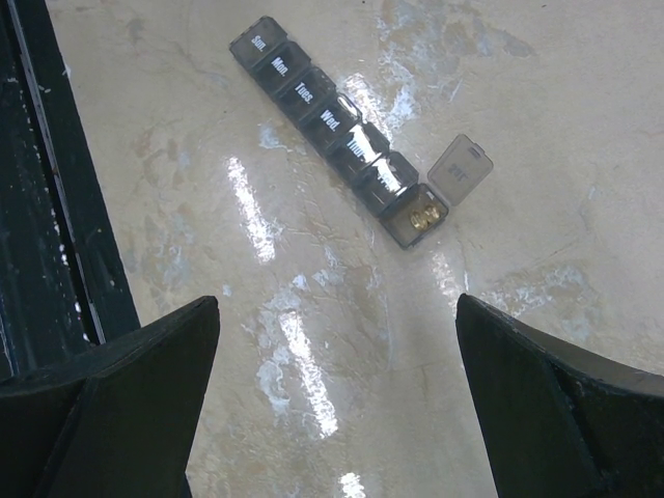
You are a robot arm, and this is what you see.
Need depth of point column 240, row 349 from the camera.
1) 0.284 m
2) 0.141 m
1) 0.284 m
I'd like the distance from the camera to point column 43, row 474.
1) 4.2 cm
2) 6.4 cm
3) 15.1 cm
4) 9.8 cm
2) 6.4 cm
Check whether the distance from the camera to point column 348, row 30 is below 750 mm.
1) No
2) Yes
2) Yes
